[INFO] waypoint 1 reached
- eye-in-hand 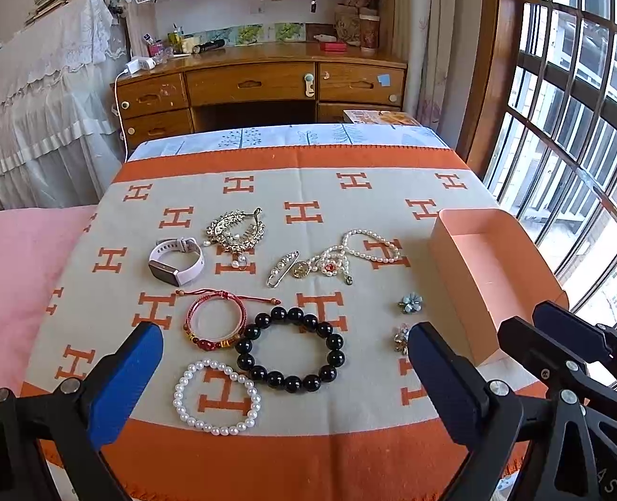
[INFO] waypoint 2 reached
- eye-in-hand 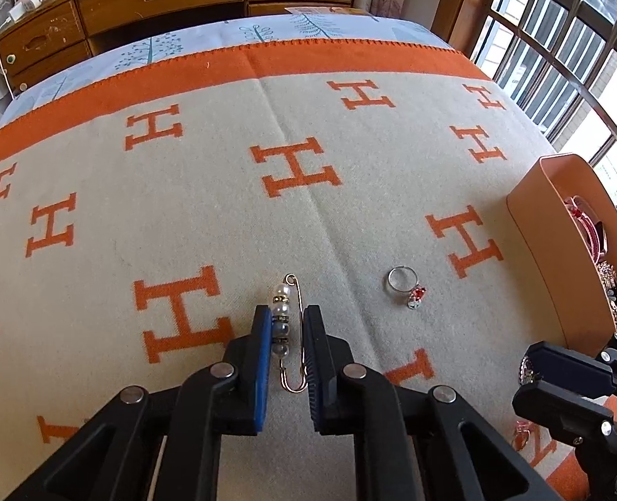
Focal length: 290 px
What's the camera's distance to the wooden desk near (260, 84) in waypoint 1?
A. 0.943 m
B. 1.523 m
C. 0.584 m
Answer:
A.
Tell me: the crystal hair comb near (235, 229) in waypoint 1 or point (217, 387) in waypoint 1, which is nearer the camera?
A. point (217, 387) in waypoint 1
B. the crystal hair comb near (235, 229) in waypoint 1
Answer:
A.
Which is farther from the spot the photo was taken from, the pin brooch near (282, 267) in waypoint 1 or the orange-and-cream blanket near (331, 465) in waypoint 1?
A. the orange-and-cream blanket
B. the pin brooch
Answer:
B.
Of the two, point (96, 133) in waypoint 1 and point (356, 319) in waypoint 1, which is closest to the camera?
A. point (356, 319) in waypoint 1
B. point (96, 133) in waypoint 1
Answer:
A.
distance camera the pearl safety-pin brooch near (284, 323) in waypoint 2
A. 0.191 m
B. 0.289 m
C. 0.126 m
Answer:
C.
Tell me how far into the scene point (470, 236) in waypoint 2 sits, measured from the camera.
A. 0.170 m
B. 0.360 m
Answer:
A.
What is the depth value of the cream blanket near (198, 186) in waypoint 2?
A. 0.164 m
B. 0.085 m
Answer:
A.
